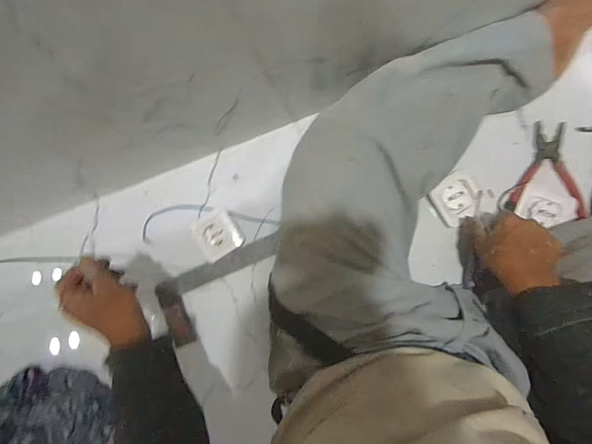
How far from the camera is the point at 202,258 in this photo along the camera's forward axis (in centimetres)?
64.2

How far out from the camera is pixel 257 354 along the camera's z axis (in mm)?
633

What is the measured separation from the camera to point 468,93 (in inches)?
17.73

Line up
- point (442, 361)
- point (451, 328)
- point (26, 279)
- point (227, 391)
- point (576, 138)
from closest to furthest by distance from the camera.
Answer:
point (442, 361), point (451, 328), point (576, 138), point (227, 391), point (26, 279)

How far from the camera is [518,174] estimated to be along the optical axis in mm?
551

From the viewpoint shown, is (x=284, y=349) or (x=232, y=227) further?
(x=232, y=227)

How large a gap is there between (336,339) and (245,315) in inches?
10.40

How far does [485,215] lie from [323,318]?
13.16 inches

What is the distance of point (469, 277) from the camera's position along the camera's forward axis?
555mm

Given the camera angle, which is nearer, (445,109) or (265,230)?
(445,109)

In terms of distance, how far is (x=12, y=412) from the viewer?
26.16 inches

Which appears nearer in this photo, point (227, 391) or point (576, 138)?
point (576, 138)

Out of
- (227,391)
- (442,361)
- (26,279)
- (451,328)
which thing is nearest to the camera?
(442,361)

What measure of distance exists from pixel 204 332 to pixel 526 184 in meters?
0.62

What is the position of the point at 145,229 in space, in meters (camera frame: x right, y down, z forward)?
(-0.295, 0.014, 0.682)

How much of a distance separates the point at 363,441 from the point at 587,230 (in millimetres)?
453

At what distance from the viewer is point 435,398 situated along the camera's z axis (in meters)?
0.33

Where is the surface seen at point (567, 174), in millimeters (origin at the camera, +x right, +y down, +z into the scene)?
(433, -76, 536)

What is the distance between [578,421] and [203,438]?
42.4 centimetres

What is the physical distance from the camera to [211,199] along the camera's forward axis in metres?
0.66

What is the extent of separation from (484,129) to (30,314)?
100.6 centimetres

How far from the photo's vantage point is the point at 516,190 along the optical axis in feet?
1.80

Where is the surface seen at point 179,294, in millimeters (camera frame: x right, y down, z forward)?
(-223, 140, 663)
